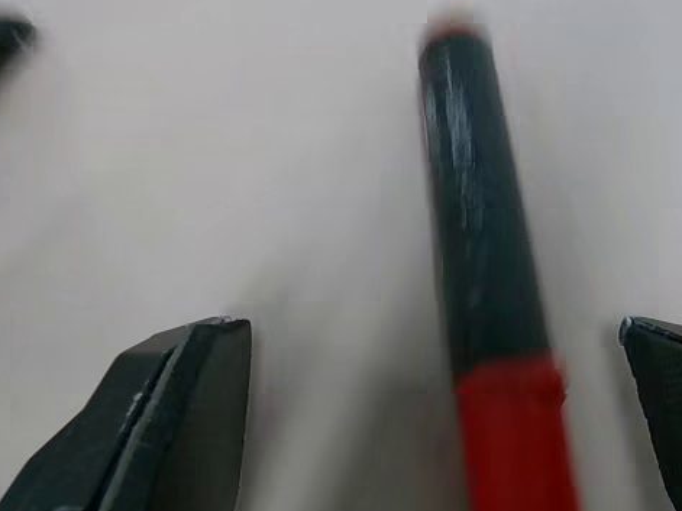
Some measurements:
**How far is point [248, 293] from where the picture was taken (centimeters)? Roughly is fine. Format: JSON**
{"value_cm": 11}

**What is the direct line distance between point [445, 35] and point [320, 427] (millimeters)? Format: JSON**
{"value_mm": 82}

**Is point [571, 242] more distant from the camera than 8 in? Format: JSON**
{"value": false}

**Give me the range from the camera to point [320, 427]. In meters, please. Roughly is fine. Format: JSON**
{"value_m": 0.10}

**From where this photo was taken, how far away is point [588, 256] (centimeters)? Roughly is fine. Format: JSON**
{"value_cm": 11}

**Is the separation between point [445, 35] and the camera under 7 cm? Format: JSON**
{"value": false}

